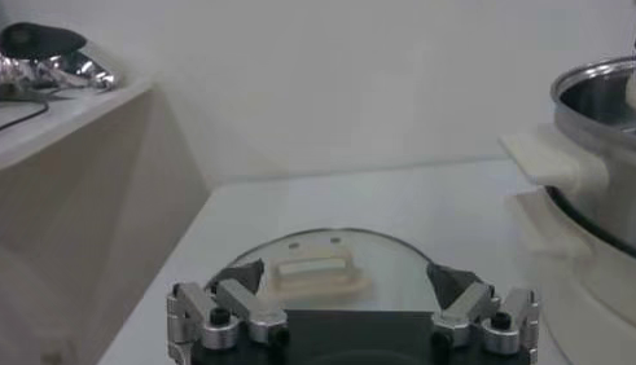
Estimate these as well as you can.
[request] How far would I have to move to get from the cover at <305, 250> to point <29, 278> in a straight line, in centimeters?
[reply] 76.8 cm
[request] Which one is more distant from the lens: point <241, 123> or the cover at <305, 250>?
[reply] point <241, 123>
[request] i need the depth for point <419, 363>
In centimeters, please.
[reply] 13.7 cm
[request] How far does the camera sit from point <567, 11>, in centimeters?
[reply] 59.5 cm
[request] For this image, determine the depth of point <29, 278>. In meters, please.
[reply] 0.917 m
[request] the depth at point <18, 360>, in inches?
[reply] 40.9 in
